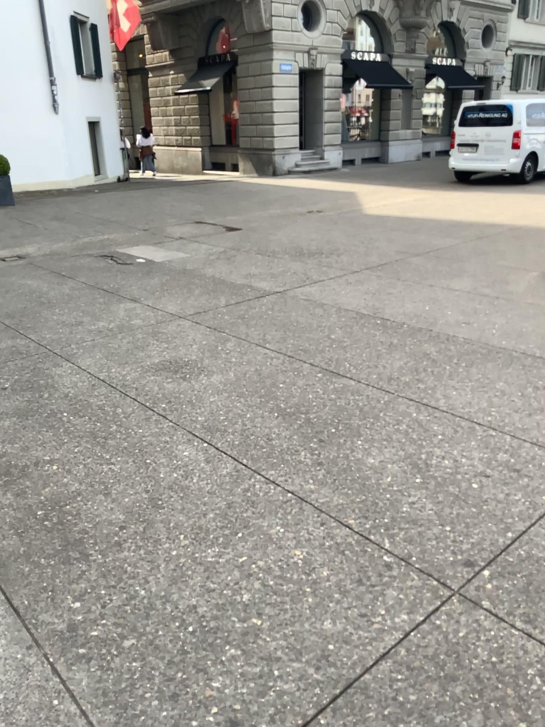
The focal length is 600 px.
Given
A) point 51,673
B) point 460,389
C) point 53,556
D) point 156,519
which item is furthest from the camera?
point 460,389

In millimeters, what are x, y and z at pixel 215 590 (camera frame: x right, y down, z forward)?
(-187, 790, 2018)

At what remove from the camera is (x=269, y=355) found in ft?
13.2

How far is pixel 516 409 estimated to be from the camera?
10.4ft

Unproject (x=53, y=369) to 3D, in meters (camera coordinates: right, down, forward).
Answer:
(-1.43, 0.09, 3.94)

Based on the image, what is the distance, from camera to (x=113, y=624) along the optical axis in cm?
190

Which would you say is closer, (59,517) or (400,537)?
(400,537)

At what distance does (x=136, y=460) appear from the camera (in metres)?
2.83

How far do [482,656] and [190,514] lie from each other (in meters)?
1.19

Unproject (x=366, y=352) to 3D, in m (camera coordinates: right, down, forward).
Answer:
(0.64, -0.02, 4.03)

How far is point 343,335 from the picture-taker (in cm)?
436

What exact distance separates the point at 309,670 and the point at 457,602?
54 centimetres

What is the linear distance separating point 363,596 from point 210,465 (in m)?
1.03

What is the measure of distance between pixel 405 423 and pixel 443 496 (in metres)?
0.65

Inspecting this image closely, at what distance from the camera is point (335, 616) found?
1897 mm

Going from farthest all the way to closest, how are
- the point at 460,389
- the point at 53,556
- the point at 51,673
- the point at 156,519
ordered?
the point at 460,389
the point at 156,519
the point at 53,556
the point at 51,673

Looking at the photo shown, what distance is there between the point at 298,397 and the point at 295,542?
4.11ft

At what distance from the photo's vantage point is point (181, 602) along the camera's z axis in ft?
6.48

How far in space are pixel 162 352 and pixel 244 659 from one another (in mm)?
2641

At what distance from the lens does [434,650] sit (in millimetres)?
1762

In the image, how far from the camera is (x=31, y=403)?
3465 millimetres

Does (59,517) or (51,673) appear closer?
(51,673)

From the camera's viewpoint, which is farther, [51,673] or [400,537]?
[400,537]
